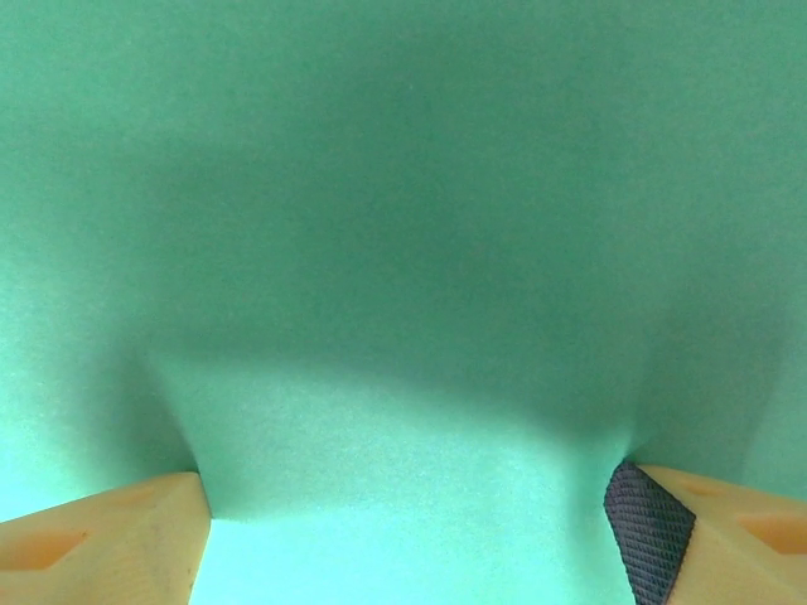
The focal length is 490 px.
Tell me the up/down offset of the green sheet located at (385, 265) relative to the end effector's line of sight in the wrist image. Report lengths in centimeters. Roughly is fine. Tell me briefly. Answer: A correction of 5 centimetres up.
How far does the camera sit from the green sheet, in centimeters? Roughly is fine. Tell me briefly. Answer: About 7 centimetres.
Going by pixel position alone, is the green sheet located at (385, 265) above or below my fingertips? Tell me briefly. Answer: The green sheet located at (385, 265) appears above the fingertips in the picture.
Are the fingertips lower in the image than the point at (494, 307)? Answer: Yes.
